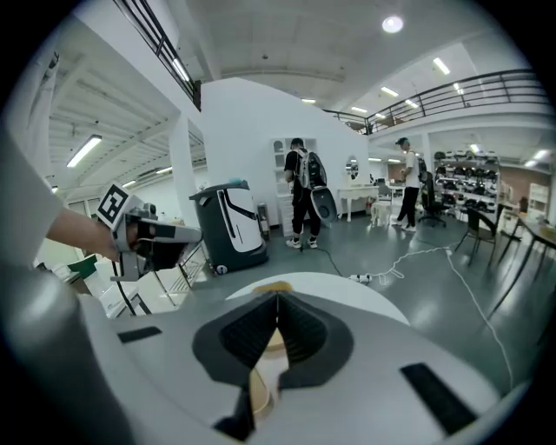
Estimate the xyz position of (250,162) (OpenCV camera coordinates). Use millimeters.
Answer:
(-558, -1238, 2412)

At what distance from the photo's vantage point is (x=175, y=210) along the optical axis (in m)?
4.578

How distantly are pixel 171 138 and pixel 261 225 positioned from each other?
1954 mm

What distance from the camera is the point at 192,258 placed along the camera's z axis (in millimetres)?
2026

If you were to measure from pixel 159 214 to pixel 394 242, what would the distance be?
743.1 centimetres

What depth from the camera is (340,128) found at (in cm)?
247.3

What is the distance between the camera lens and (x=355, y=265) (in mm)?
1363

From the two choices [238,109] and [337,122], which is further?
[337,122]

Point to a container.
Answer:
(261,389)

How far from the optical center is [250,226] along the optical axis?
1.516 meters

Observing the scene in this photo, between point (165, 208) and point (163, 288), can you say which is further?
point (165, 208)

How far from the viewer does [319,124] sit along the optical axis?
2369 mm

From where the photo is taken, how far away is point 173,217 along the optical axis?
4600 mm

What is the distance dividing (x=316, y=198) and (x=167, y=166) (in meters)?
5.088

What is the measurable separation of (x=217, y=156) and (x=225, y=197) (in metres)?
1.573

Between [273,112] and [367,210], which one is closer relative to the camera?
[273,112]

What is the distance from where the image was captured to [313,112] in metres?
2.286

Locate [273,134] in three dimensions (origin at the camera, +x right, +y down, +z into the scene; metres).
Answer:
(-0.115, -1.825, 2.308)
